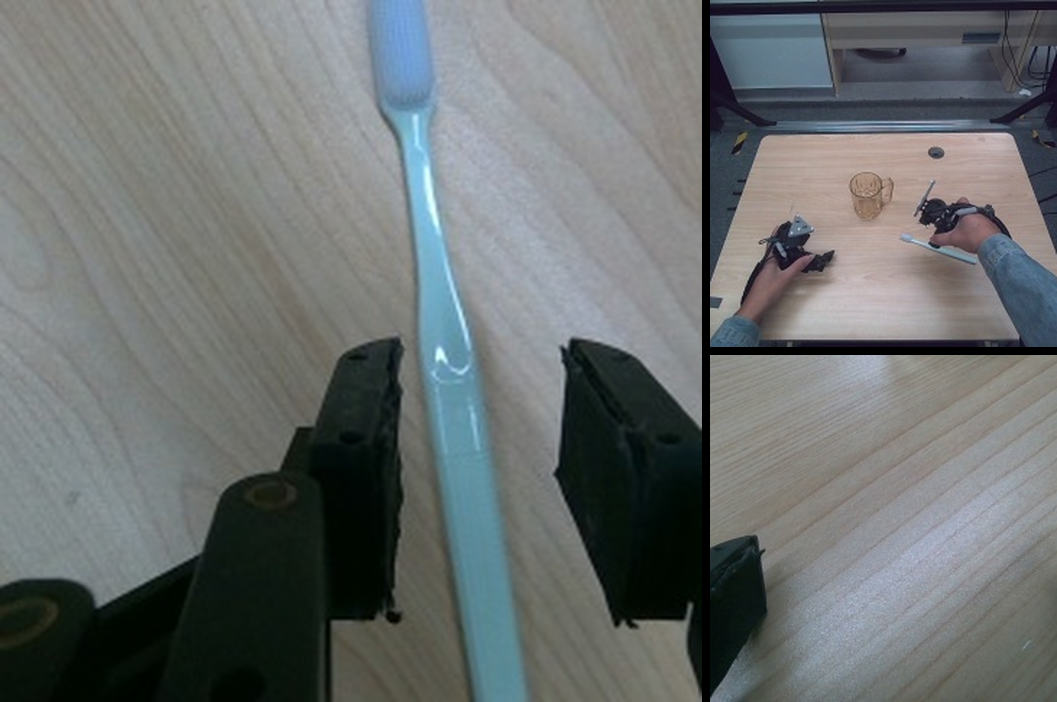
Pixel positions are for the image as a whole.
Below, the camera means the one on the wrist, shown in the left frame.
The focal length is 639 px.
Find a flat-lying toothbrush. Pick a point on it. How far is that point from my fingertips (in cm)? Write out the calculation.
Where the fingertips would meet: at (479, 388), depth ~ 11.2 cm
Flat-lying toothbrush: at (443, 352), depth ~ 14.4 cm
Forward = object depth - fingertip depth = 14.4 - 11.2 = 3.2 cm
Right of the fingertips ~ -0.6 cm
Down from the fingertips ~ -0.6 cm
Straight-line distance = sqrt(forward**2 + right**2 + down**2) = sqrt(3.2**2 + (-0.6)**2 + (-0.6)**2) = 3.3 cm
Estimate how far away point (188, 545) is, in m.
0.147
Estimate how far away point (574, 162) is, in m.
0.142
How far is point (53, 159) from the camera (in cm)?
13.5
